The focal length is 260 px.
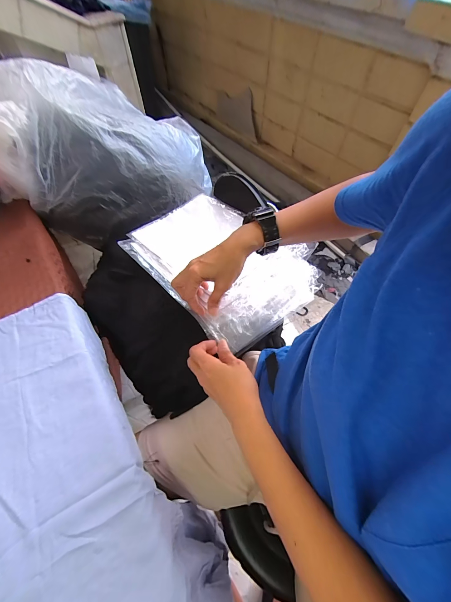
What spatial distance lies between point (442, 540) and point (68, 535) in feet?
1.282

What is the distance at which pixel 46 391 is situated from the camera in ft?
1.347

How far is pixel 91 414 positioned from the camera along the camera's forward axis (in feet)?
1.296

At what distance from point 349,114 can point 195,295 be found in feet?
4.462

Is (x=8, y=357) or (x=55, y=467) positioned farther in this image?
(x=8, y=357)

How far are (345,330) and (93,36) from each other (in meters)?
1.099

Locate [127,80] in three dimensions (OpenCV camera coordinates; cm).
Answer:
(-34.7, -78.0, 91.4)

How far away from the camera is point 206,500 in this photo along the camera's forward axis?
1.439ft

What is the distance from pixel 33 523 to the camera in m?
0.324

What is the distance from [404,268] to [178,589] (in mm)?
414

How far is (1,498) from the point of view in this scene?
337mm

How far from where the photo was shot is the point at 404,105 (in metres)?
1.056

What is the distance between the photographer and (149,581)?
0.297 m

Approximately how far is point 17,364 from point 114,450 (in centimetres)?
22.8

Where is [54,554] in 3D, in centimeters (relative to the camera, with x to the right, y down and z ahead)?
(-20.5, 30.3, 31.0)

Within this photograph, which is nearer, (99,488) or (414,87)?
(99,488)

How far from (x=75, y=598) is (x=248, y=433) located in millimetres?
267

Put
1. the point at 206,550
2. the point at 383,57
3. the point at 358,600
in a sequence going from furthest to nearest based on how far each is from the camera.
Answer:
1. the point at 383,57
2. the point at 206,550
3. the point at 358,600

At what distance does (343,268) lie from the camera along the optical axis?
1336mm

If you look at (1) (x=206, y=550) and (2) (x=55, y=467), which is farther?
(1) (x=206, y=550)

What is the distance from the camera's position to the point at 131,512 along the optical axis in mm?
330

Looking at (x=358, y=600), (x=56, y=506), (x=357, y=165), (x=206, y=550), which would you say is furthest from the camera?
(x=357, y=165)

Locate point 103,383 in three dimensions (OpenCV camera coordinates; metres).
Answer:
(-0.209, 0.141, 0.443)
